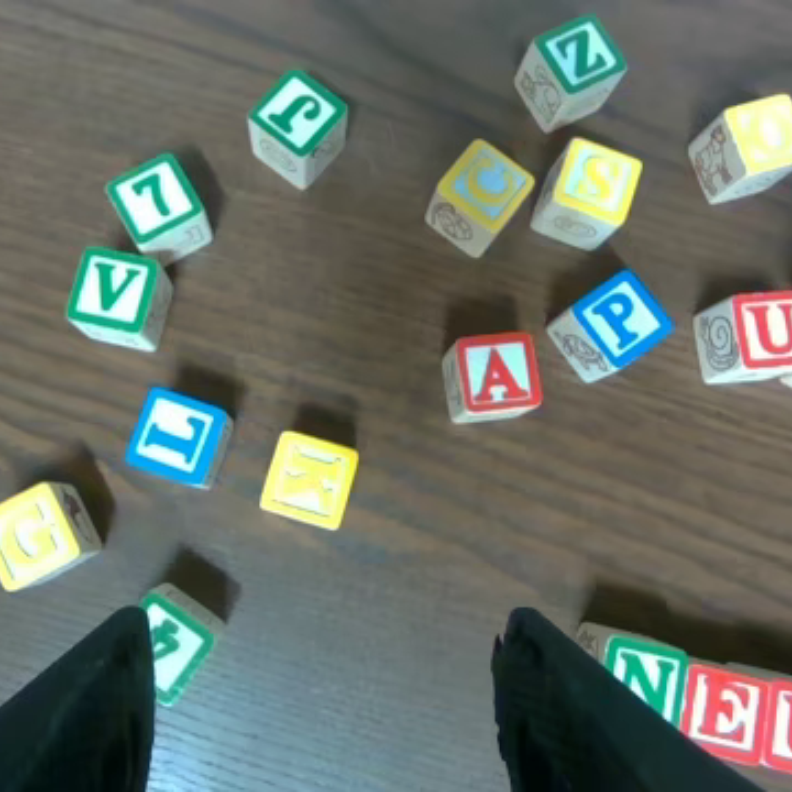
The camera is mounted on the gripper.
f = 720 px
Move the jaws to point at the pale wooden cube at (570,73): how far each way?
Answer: Right by 10.3 cm, up by 6.3 cm
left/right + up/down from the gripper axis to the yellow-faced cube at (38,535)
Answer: Left by 10.1 cm, down by 8.6 cm
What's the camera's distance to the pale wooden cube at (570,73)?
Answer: 29.1 cm
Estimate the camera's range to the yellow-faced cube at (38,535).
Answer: 25.7 cm
